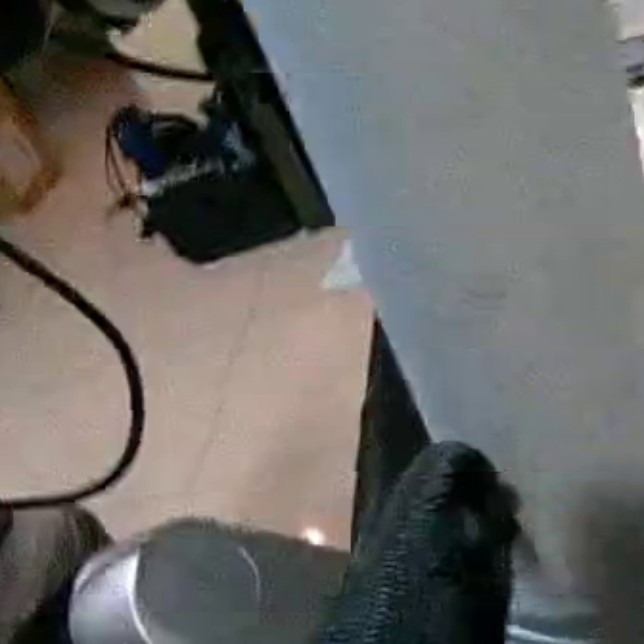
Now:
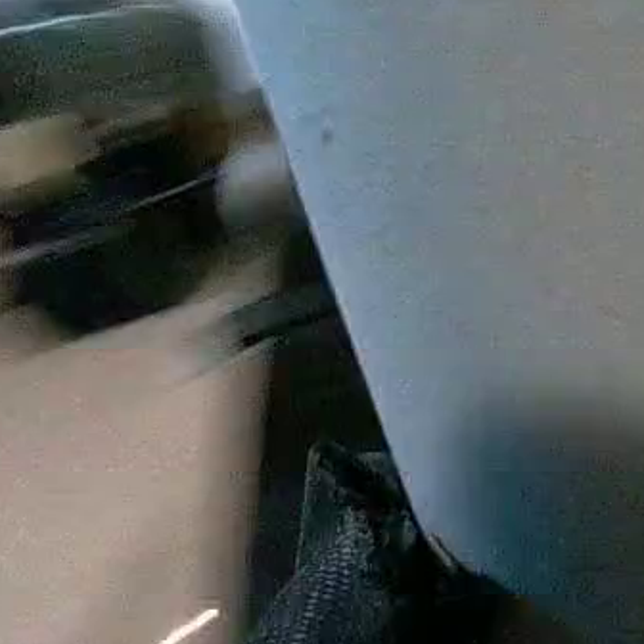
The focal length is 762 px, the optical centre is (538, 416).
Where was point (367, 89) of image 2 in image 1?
moved
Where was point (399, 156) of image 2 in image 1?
moved
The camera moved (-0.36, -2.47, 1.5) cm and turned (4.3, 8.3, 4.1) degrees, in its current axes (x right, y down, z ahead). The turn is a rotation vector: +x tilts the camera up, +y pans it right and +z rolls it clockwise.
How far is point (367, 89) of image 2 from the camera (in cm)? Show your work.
In image 1: it moved, so can't triangulate
Depth by eye ≈ 6.3 cm
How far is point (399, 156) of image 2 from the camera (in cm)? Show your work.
In image 1: it moved, so can't triangulate
Depth by eye ≈ 6.6 cm
